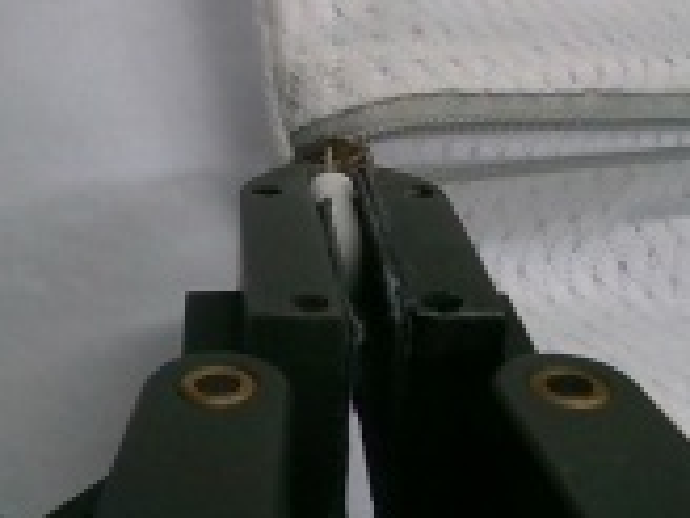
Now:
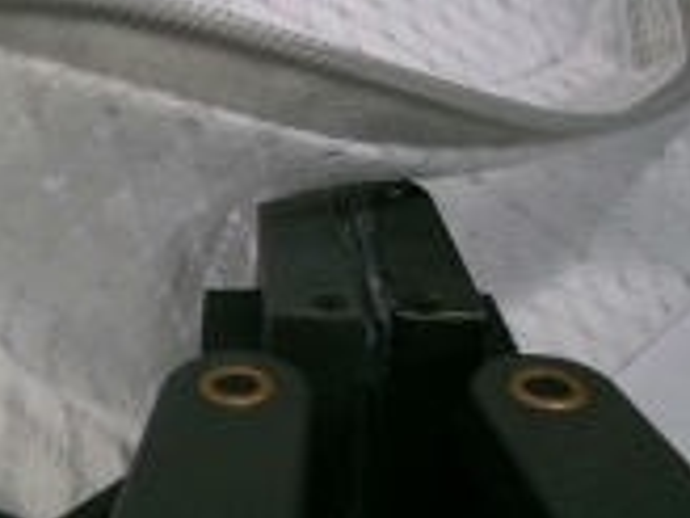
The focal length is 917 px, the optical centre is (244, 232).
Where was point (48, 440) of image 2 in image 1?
hidden
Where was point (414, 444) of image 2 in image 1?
on the gripper
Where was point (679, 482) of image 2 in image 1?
on the gripper
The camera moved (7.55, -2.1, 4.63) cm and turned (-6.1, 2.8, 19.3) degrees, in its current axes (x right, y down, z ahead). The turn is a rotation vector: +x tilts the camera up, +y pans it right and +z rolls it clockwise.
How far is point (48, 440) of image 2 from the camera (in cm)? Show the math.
Match in image 1: hidden, so can't triangulate
Depth by eye ~ 10.0 cm
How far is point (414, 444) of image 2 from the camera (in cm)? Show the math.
Match in image 1: it moves with the camera, so can't triangulate
Depth by eye ~ 8.0 cm
